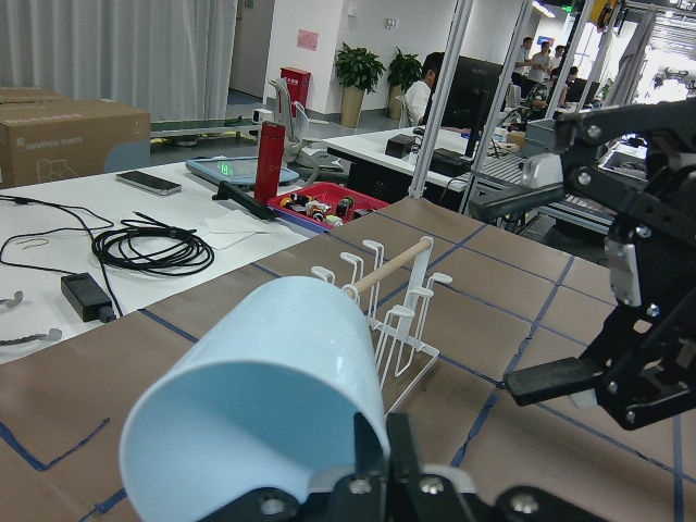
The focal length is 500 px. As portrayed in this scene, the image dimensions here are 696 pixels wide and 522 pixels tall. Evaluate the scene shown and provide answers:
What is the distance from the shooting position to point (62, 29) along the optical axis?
10.701 feet

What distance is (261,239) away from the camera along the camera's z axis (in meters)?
1.195

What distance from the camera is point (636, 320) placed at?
0.770 feet

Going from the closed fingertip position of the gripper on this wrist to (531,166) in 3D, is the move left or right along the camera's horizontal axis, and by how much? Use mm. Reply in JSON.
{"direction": "right", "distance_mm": 62}

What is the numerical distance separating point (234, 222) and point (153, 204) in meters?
0.204

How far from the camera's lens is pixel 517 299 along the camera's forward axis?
1.004m

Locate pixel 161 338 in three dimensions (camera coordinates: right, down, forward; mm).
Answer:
(-254, 101, 677)

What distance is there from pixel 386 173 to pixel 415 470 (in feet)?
6.781

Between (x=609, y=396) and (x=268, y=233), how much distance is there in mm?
1055

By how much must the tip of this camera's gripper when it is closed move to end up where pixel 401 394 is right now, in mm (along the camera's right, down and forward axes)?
(56, 117, 511)

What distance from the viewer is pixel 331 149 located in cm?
224.1

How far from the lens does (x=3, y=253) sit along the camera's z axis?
92.1 cm

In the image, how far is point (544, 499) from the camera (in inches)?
4.14

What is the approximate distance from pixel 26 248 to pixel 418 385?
0.777 metres

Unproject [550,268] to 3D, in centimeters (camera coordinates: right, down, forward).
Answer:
(47.6, 1.2, 120.2)

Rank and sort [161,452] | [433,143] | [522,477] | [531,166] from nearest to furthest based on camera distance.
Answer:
1. [161,452]
2. [531,166]
3. [522,477]
4. [433,143]

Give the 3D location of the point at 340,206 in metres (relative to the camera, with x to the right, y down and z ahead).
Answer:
(-0.027, -0.160, 1.409)

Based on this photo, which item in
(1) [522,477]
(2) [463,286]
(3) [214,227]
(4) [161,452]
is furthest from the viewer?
(3) [214,227]

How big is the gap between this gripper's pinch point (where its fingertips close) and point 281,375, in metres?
0.058

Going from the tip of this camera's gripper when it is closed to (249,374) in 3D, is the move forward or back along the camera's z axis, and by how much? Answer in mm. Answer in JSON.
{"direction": "forward", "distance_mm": 36}

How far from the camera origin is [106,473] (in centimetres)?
47.9

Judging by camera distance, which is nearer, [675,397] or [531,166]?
[531,166]

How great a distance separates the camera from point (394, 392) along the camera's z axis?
673 mm

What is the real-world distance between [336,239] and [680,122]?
35.45 inches

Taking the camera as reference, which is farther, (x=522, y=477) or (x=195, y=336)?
(x=195, y=336)

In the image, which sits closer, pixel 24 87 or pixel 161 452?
pixel 161 452

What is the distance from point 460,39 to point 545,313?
719 millimetres
